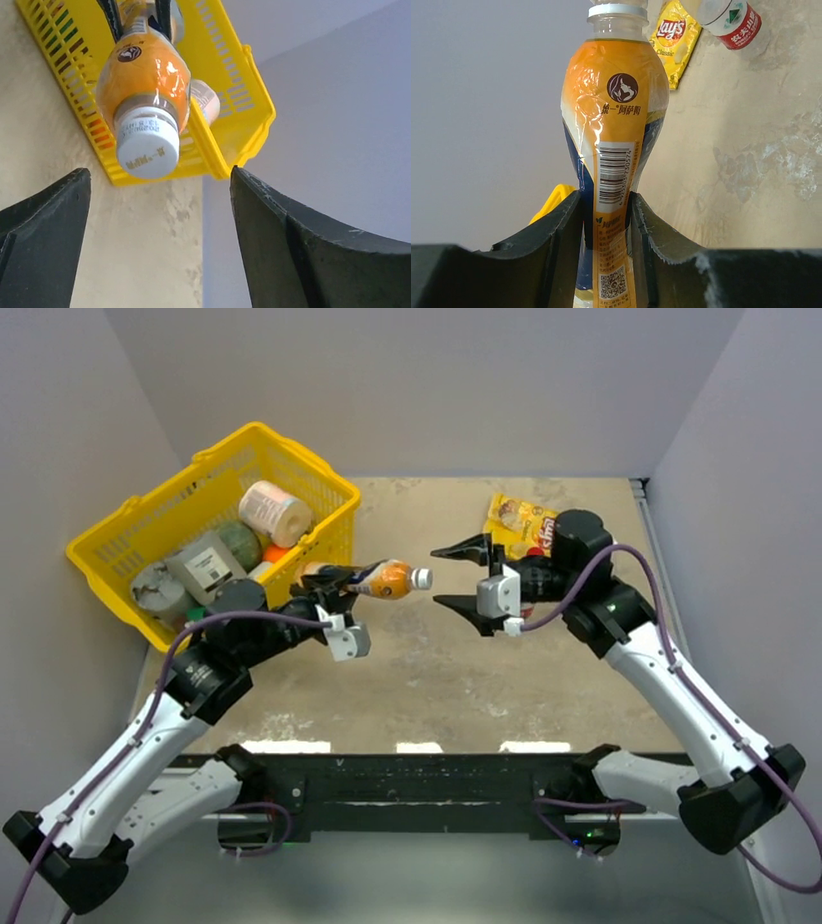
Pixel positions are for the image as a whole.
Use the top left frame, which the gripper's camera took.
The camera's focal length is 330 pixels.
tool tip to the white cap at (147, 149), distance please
Close to 1.5 centimeters.
